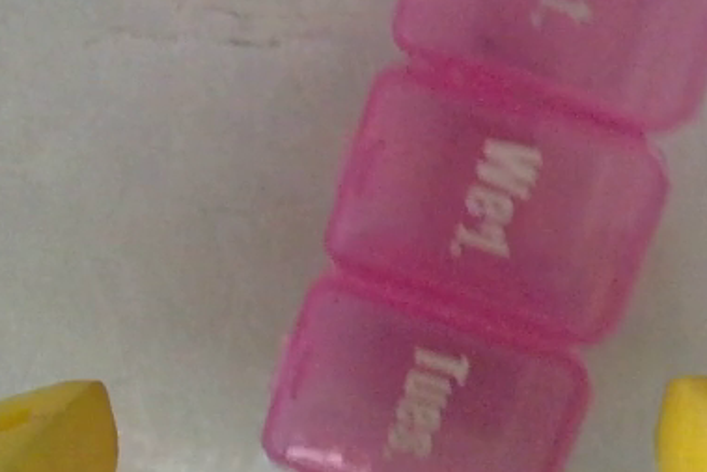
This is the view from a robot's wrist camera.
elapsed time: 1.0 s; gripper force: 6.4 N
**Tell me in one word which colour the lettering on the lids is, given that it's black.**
White

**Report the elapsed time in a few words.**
1.0 s elapsed

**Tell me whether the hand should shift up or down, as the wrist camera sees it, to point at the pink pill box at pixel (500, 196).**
up

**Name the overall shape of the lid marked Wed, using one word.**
Rectangular

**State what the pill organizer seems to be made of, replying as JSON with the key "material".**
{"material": "plastic"}

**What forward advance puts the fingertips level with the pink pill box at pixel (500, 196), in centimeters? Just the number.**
1.1

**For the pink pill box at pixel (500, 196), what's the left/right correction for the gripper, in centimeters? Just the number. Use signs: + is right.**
1.5

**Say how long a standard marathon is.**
A standard marathon is 42.195 kilometres long.

